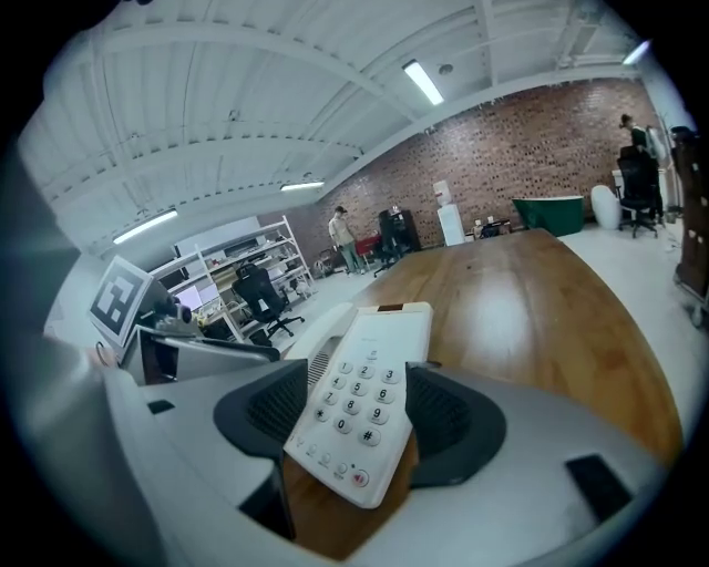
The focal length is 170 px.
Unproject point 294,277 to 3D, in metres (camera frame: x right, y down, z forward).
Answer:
(-1.356, -0.077, 3.483)

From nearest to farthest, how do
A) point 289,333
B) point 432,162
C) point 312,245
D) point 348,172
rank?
point 289,333
point 432,162
point 348,172
point 312,245

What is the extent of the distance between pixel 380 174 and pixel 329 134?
140.9 centimetres

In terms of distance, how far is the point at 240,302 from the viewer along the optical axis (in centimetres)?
289.9

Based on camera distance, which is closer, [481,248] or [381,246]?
[481,248]

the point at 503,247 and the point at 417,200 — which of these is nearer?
the point at 503,247

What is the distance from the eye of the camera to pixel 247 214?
3.358m

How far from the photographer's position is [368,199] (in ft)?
12.516

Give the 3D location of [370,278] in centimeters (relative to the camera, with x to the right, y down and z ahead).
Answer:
(26.7, -4.7, 318.5)

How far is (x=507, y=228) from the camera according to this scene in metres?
1.978

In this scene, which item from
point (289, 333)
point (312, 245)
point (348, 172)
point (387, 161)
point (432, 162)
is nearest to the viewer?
point (289, 333)

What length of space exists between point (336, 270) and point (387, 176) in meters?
3.132

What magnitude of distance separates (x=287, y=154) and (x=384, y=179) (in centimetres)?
207.3

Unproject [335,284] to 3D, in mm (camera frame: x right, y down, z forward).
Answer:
(-503, 72, 3859)

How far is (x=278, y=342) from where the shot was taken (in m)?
2.083

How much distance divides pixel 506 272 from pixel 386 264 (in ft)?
9.940

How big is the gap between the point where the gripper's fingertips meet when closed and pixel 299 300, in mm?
3853

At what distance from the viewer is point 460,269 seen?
0.412m

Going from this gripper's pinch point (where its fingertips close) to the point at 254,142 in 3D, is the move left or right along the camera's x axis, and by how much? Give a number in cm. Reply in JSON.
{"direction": "left", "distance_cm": 143.8}

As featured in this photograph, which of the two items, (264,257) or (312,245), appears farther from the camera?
(312,245)

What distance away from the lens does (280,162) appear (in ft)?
8.724

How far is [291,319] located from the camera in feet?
7.931

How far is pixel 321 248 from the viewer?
18.777 ft

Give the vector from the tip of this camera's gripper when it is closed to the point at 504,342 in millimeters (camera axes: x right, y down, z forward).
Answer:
(197, 27, 59)

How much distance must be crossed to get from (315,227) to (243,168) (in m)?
3.282

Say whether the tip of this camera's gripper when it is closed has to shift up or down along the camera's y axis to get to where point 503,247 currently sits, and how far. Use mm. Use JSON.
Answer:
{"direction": "up", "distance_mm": 157}

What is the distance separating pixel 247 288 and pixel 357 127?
3.270 meters
